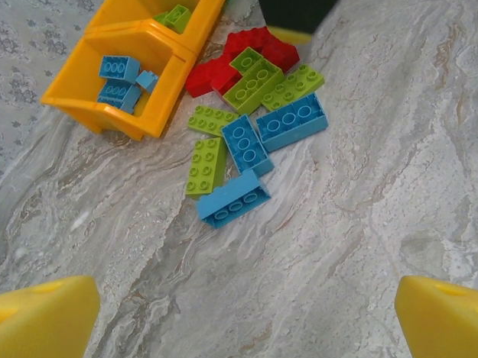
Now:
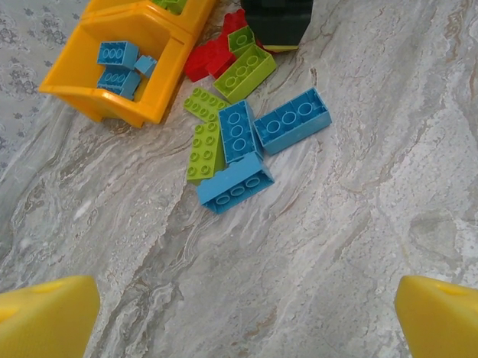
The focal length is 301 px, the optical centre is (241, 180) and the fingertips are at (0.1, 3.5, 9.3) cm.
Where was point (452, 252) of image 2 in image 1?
[440, 271]
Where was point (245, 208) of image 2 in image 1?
[243, 223]
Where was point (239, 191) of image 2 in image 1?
[237, 206]
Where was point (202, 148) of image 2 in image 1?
[201, 164]
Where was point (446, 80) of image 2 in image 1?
[435, 106]
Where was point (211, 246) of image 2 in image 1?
[208, 260]
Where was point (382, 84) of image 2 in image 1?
[375, 107]
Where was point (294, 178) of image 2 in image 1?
[291, 195]
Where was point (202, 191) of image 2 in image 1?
[201, 206]
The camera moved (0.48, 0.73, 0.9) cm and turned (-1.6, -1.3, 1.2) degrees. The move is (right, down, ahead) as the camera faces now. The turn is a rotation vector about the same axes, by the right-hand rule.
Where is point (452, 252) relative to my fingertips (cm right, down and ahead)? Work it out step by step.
Match in image 1: (440, 271)
Lens distortion: small
Corrected for the turn = (440, 271) rotated by (1.6, 1.3, -1.2) degrees = (450, 259)
Parallax in y = 259 - 252 = 7 px, too small to triangulate
Depth ~ 19.8 cm
Right of the camera ~ 14.1 cm
Down from the camera ~ 4.8 cm
From the fingertips = (right, down, depth) - fingertips = (14.1, 4.8, 19.8) - (0.1, 3.5, 9.3) = (14.0, 1.3, 10.5) cm
Would the fingertips close on that exact spot? no
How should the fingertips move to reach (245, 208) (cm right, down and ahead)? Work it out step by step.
Match in image 1: (243, 223)
Lens distortion: small
Corrected for the turn = (243, 223) rotated by (1.6, 1.3, -1.2) degrees = (251, 214)
Parallax in x = 251 - 245 = 6 px, too small to triangulate
Depth ~ 28.0 cm
Right of the camera = (x - centre x) * depth / focal length = (245 - 241) * 28.0 / 301 = 0.4 cm
Down from the camera = (y - centre y) * depth / focal length = (208 - 180) * 28.0 / 301 = 2.6 cm
From the fingertips = (right, down, depth) - fingertips = (0.4, 2.6, 28.0) - (0.1, 3.5, 9.3) = (0.3, -0.9, 18.7) cm
Would the fingertips close on that exact spot? no
